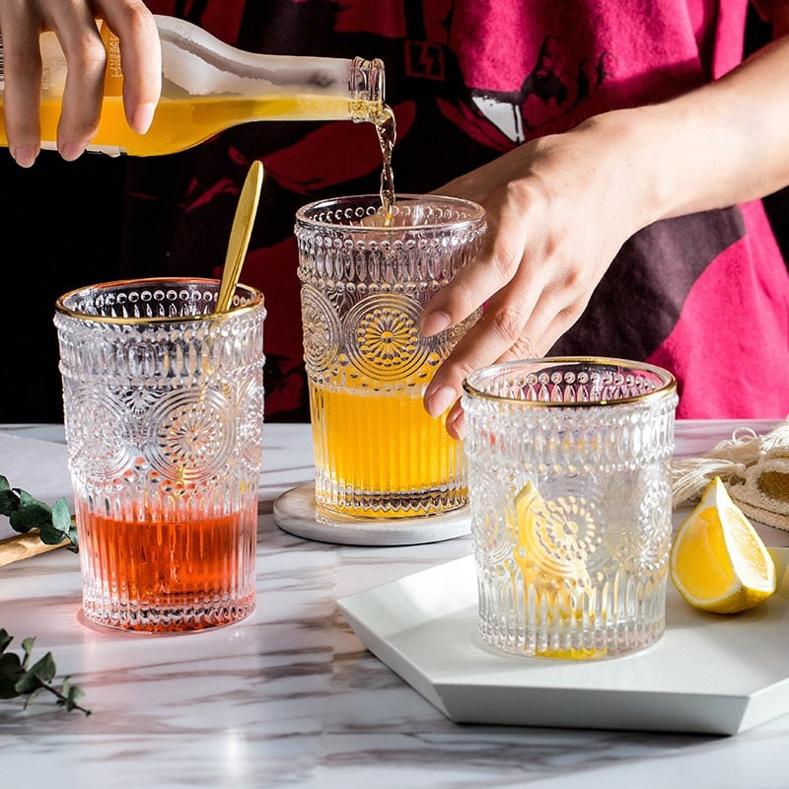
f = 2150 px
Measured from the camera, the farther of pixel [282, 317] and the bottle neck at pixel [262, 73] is pixel [282, 317].
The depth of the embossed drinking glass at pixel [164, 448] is 83.4cm.
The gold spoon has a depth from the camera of 86.3cm.
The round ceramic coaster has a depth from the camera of 94.7cm.
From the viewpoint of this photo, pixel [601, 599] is 80.2cm away.
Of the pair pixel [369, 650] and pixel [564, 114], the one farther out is pixel [564, 114].
